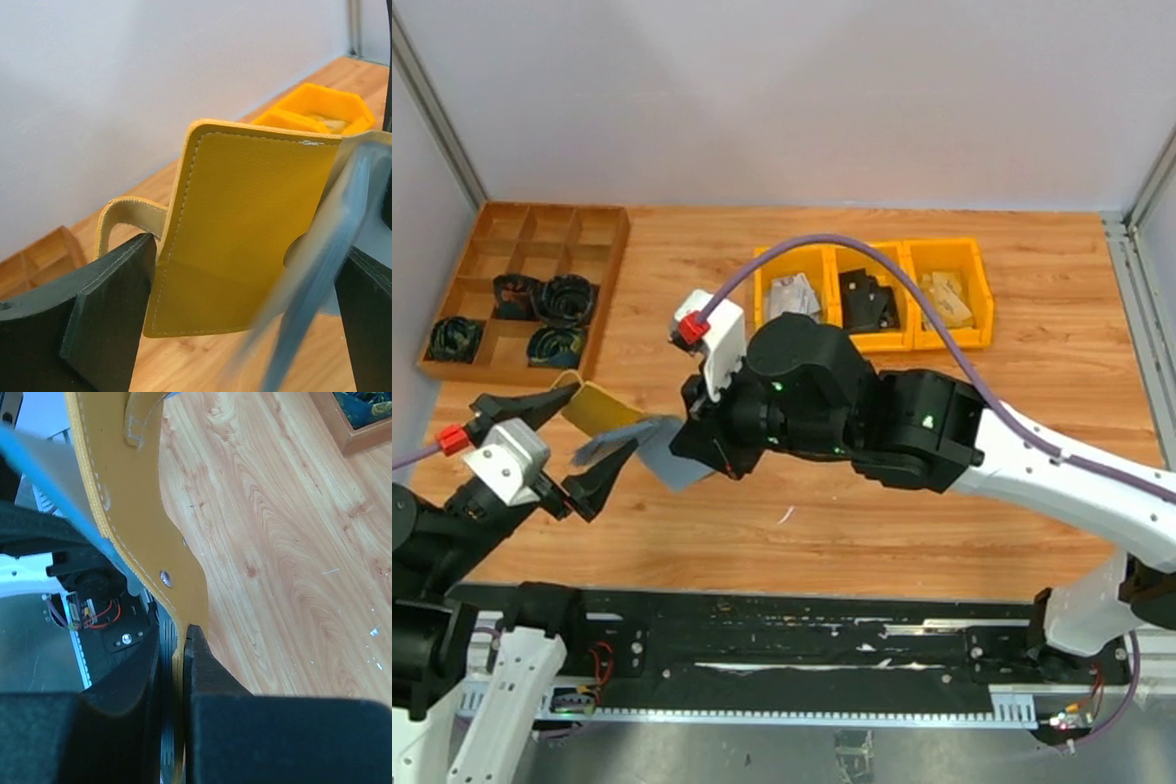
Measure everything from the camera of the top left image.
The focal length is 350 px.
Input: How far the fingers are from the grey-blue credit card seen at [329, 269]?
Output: roughly 39 mm
